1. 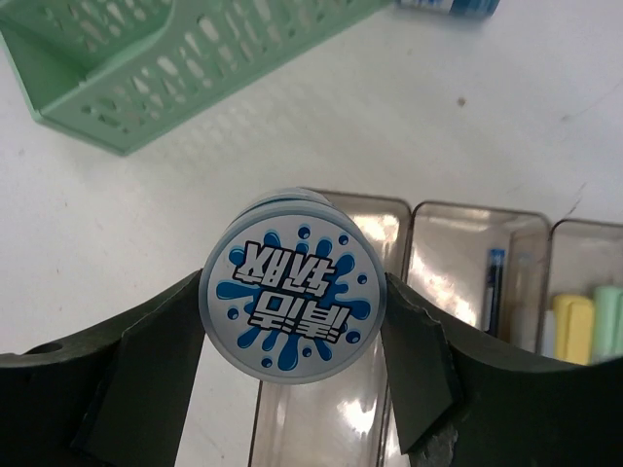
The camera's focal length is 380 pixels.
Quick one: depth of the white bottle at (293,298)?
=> 12.7 centimetres
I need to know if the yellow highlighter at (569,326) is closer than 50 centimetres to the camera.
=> yes
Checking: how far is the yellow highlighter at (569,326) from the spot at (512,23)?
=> 21.7 centimetres
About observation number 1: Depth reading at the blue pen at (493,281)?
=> 26.9 centimetres
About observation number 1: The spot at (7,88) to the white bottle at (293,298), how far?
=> 37.4 centimetres
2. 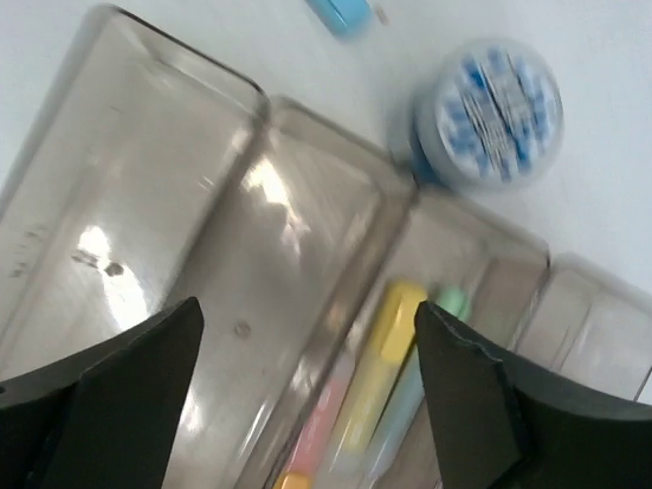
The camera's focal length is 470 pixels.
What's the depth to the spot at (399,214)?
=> 28.9 centimetres
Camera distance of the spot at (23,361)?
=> 25.4 centimetres
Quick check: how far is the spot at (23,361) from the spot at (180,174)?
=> 13.6 centimetres
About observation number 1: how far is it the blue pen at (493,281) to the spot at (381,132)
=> 13.5 centimetres
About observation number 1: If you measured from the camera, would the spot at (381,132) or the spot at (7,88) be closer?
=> the spot at (381,132)
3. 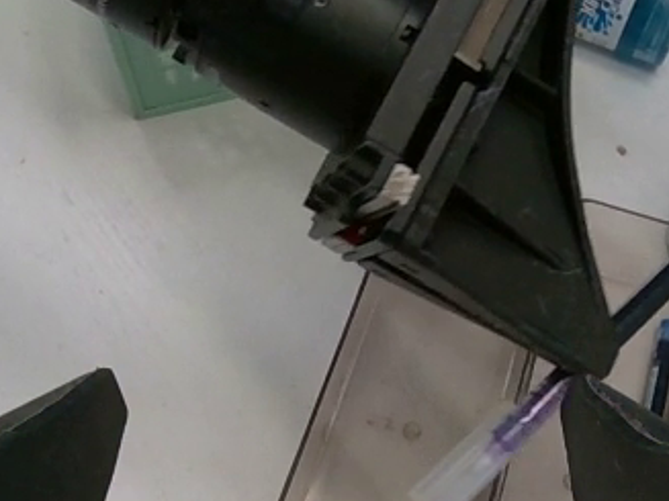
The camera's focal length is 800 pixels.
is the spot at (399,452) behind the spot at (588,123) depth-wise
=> no
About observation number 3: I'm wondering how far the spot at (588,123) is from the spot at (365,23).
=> 29.4 centimetres
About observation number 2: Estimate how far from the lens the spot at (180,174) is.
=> 26.6 centimetres
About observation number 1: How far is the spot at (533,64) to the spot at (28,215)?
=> 42.5 centimetres
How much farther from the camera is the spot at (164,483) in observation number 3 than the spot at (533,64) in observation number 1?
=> 9.2 centimetres
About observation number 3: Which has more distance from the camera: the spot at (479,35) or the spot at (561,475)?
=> the spot at (561,475)
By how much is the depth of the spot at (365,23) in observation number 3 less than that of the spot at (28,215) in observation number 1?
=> 12.2 centimetres
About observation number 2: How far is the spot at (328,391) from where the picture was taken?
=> 28.3 centimetres
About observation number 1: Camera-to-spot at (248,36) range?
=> 26.3 centimetres
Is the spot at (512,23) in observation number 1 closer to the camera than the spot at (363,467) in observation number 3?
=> yes
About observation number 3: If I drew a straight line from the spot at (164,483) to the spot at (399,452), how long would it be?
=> 10.9 centimetres
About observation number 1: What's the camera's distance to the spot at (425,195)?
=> 28.0 centimetres
